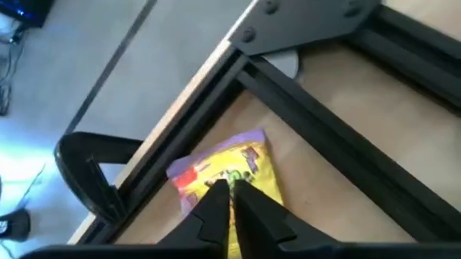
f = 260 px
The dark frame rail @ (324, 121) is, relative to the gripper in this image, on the right.
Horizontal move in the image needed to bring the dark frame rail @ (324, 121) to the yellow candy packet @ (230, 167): left.
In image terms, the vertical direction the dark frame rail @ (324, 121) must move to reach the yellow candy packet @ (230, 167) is down.
